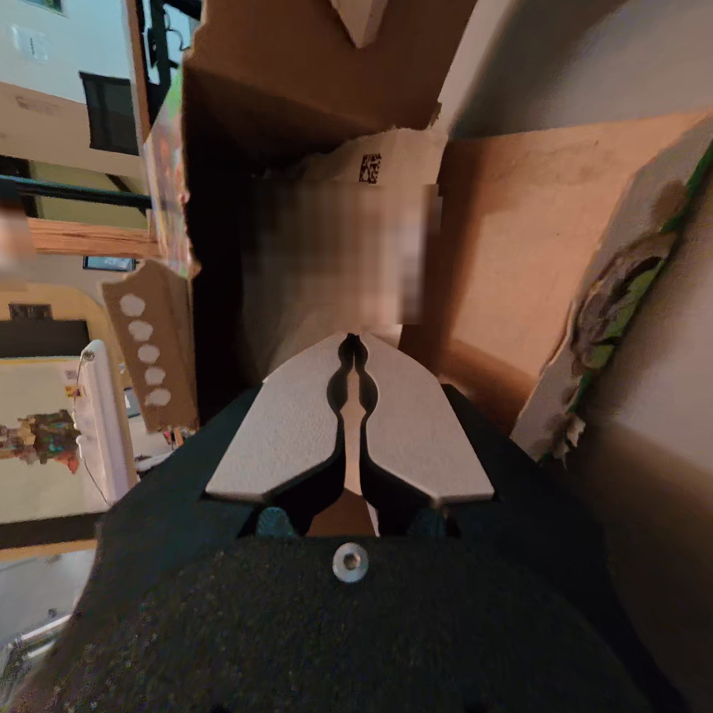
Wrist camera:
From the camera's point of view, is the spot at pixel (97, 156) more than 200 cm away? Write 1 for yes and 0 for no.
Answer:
1
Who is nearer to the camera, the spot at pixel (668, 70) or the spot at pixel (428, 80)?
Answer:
That would be the spot at pixel (668, 70).
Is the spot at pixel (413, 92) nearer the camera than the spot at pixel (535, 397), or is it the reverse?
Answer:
Looks like the spot at pixel (535, 397).
